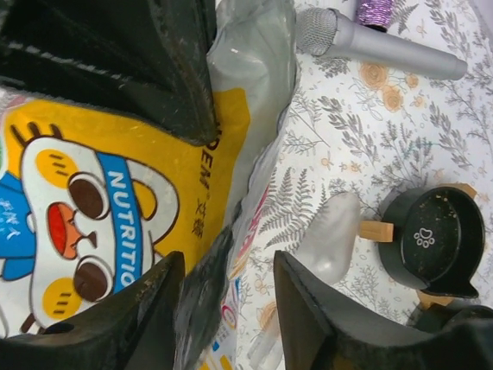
Suppose the gripper doesn't move. Would the translucent scoop at (325, 250) need to move left to come in line with it? Return a boolean. true
Would the gripper be moving toward the handle at (376, 231) if it traveled left? Return a boolean. false
